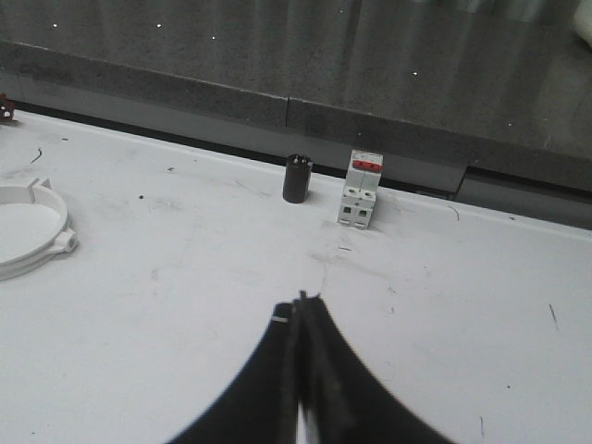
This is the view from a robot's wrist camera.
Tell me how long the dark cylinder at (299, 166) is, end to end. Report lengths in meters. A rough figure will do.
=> 0.06 meters.
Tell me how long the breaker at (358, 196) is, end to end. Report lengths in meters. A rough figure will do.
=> 0.08 meters.
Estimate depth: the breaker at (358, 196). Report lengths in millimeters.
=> Its depth is about 489 millimeters.
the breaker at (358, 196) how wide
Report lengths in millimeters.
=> Probably around 34 millimeters.
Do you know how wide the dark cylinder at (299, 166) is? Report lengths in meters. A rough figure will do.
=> Just about 0.03 meters.
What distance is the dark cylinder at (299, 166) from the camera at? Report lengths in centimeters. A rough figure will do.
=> Its depth is about 51 centimeters.
